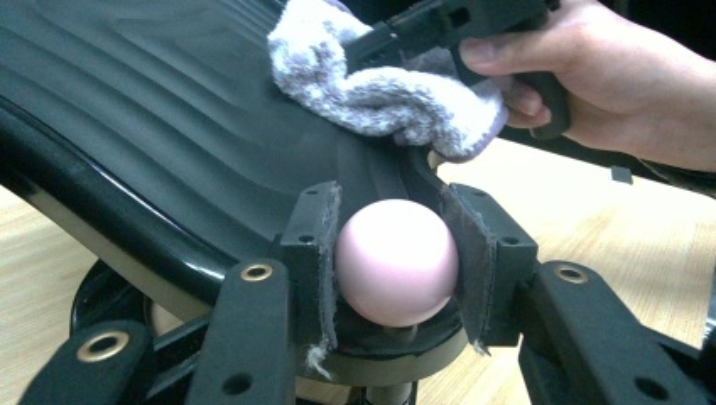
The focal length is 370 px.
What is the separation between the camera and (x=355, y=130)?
20.3cm

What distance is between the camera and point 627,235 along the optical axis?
1.084 ft

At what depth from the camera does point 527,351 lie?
6.9 centimetres

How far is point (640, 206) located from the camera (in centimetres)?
37.7

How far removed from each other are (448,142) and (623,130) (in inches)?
4.18

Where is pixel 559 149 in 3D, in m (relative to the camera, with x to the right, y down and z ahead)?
(0.293, -0.076, 0.525)

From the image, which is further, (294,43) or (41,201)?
(294,43)

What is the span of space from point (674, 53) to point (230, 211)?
8.71 inches

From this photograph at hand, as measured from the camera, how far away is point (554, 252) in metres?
0.306

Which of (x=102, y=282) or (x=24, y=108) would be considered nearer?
(x=24, y=108)

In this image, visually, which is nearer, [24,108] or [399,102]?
[24,108]

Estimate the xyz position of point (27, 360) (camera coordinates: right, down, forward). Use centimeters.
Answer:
(-18.8, 9.1, 20.8)

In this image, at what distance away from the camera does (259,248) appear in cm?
12.0

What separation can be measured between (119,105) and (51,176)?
1.68 inches

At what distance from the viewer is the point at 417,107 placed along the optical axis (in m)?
0.196

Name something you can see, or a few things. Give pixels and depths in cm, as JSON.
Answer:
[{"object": "pink ball knob", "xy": [397, 260], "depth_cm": 8.5}]

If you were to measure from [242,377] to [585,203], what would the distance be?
0.417 m

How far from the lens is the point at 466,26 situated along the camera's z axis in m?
0.181
